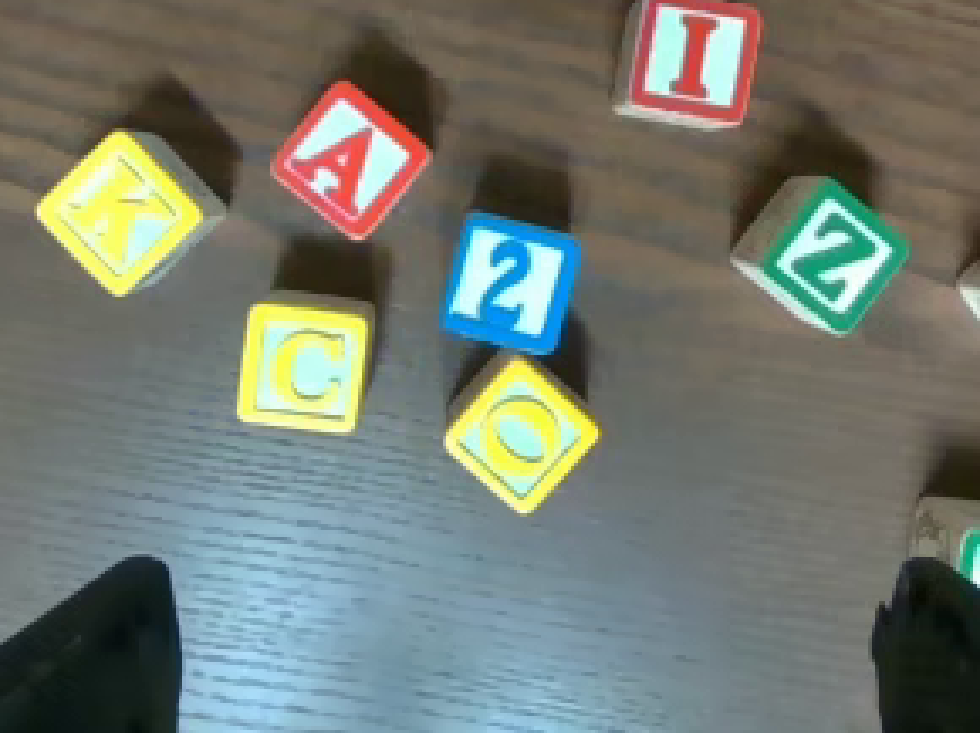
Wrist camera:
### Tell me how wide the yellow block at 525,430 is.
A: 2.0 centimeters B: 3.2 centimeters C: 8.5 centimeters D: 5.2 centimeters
B

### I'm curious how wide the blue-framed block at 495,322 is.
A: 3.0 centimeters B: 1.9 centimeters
A

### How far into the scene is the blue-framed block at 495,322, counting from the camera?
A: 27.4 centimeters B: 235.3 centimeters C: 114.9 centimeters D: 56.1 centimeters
A

